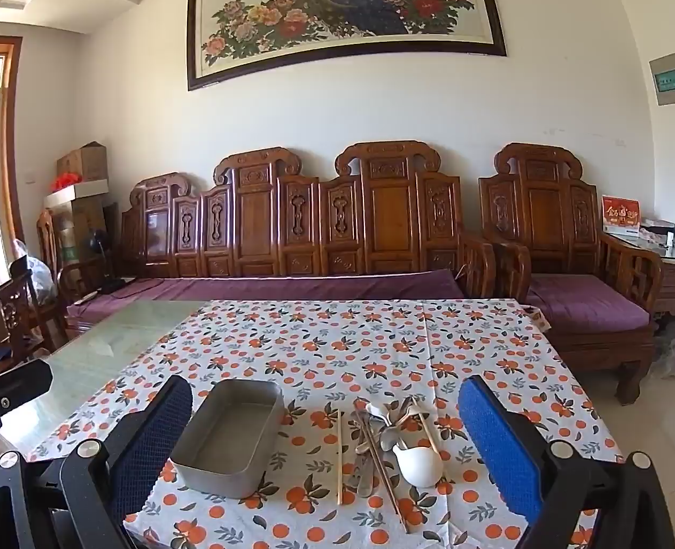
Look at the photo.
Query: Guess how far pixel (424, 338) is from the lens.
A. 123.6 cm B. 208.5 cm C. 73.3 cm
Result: C. 73.3 cm
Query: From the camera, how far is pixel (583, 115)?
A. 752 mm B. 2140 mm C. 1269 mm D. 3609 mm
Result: C. 1269 mm
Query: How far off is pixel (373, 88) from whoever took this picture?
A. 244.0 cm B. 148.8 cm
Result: B. 148.8 cm
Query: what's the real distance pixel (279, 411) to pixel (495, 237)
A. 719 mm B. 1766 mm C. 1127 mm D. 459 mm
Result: C. 1127 mm
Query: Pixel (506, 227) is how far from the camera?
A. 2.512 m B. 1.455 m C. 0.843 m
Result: B. 1.455 m
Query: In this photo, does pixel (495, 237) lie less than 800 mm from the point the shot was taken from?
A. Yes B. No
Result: B. No
